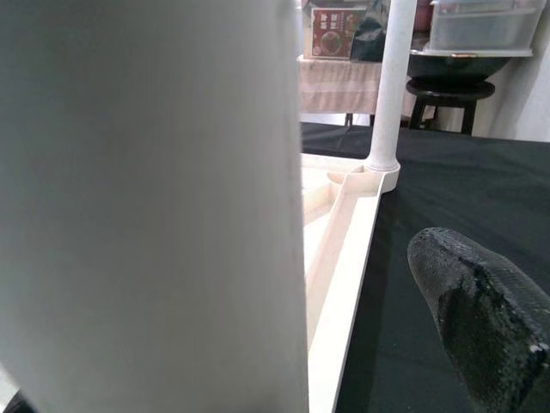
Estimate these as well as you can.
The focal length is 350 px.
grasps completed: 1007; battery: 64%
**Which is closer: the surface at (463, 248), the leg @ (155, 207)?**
The leg @ (155, 207).

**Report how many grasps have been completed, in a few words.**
1007 grasps

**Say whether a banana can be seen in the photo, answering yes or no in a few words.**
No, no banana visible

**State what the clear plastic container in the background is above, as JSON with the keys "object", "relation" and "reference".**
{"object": "clear plastic container", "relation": "above", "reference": "dark round stool"}

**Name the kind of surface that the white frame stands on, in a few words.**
A dark cloth-like surface

